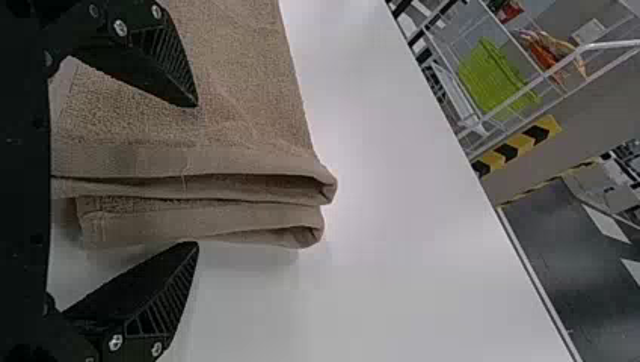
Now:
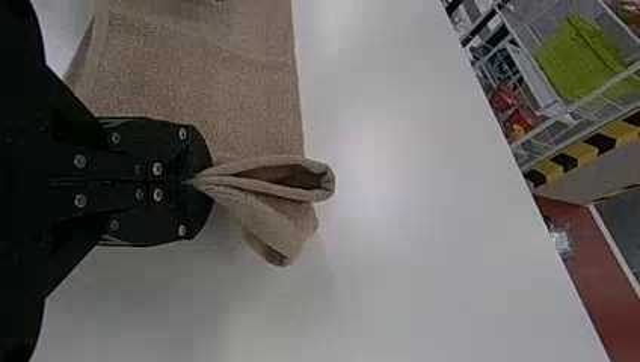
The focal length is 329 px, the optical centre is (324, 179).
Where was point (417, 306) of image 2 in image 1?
[397, 237]
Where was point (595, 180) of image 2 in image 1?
[503, 185]
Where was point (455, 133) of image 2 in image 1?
[409, 109]
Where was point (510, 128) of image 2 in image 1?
hidden
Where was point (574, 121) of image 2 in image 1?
[485, 131]
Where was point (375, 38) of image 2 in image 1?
[338, 22]
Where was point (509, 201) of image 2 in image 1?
[455, 168]
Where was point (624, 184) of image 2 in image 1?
[523, 189]
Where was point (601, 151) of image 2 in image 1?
[507, 159]
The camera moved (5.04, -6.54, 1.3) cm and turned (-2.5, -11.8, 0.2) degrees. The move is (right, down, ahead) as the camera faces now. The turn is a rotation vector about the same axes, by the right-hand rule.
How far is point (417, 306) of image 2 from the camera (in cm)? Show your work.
In image 1: (397, 237)
Lens distortion: small
Corrected for the turn = (397, 237) rotated by (2.5, 11.8, -0.2) degrees = (472, 225)
Parallax in y = 225 - 306 = -81 px
Pixels from centre = 225 - 179 = 46 px
Depth = (focal length * move down - pixels from centre * move ahead) / parallax = (329 * (-6.54) - 46 * 1.3) / (-81) = (-2151.66 - 59.8) / (-81) = -2211.46 / (-81) = 27.3 cm
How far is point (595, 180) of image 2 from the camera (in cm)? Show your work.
In image 1: (503, 185)
Lens distortion: small
Corrected for the turn = (503, 185) rotated by (2.5, 11.8, -0.2) degrees = (604, 170)
Parallax in y = 170 - 180 = -10 px
Pixels from centre = 170 - 179 = -9 px
Depth = (focal length * move down - pixels from centre * move ahead) / parallax = (329 * (-6.54) - (-9) * 1.3) / (-10) = (-2151.66 - (-11.7)) / (-10) = -2139.96 / (-10) = 214.0 cm
